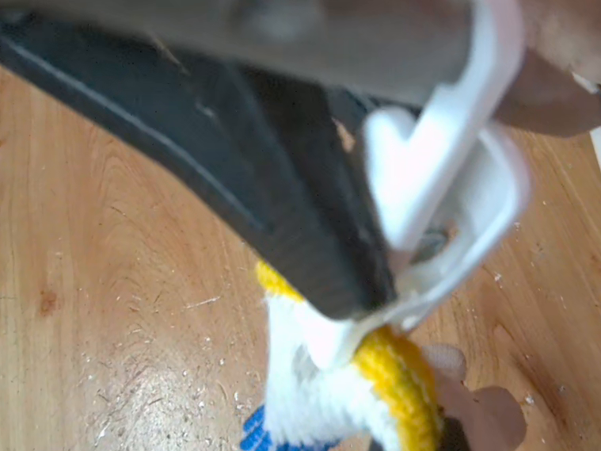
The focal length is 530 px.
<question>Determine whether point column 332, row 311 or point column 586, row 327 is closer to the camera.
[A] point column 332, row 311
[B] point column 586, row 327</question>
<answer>[A]</answer>
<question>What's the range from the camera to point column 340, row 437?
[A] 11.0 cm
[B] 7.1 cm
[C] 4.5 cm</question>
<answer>[A]</answer>
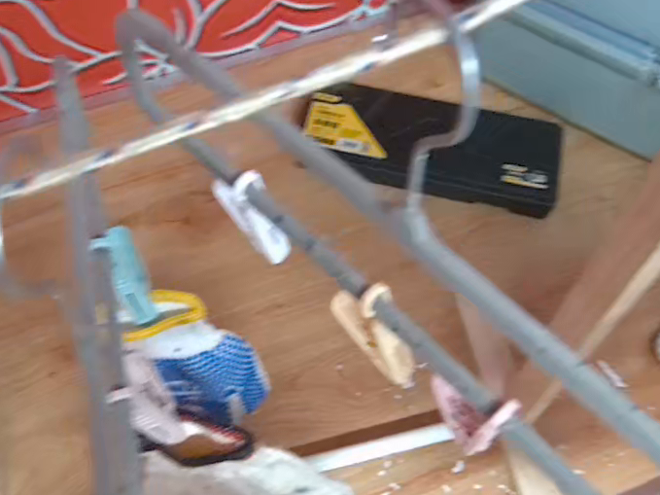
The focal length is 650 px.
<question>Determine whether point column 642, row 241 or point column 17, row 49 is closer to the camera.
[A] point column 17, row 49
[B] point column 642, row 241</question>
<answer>[B]</answer>
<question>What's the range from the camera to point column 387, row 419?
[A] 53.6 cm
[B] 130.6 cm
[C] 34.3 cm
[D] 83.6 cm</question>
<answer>[A]</answer>
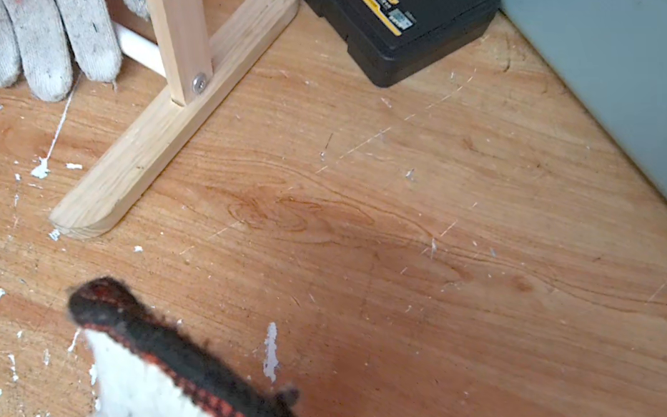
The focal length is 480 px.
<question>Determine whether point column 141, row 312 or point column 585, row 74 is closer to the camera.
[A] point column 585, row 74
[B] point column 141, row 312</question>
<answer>[B]</answer>
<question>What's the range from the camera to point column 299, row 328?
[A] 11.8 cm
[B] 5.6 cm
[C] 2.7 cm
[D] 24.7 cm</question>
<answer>[D]</answer>
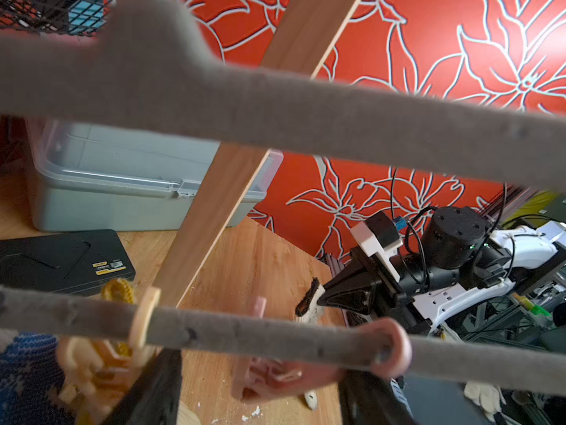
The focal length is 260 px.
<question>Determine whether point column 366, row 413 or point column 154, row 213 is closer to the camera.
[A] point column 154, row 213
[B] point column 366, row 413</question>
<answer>[B]</answer>
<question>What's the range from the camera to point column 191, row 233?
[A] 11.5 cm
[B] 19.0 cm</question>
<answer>[B]</answer>
